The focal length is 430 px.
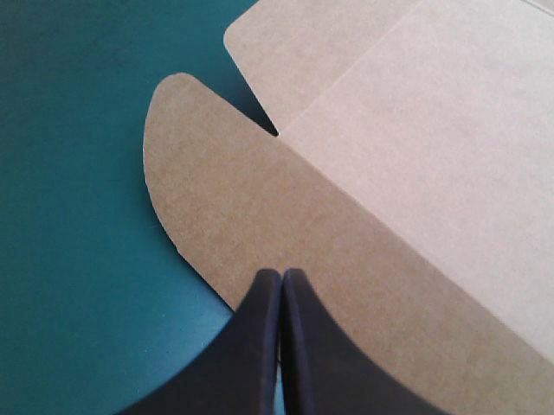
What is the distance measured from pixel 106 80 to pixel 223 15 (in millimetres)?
129

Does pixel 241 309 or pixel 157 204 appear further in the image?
pixel 157 204

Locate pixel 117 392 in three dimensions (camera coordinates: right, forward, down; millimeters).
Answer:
(-88, 241, 114)

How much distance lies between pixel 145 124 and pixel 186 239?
96 millimetres

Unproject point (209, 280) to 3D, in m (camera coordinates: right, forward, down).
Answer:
(-0.042, 0.271, 0.059)

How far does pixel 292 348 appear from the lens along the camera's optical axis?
83mm

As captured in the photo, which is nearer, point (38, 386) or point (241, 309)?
point (241, 309)

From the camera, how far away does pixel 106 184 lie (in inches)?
12.32

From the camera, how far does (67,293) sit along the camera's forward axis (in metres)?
0.27

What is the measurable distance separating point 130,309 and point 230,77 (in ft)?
0.69

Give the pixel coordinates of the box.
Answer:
(389, 173)

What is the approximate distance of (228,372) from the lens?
0.07 meters

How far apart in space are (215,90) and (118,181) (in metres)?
0.11

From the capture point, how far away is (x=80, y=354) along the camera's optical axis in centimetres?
25.1

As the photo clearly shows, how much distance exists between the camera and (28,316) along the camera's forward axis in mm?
261

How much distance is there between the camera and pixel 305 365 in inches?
2.90

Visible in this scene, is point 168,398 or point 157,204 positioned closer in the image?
point 168,398

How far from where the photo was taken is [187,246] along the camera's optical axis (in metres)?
0.28
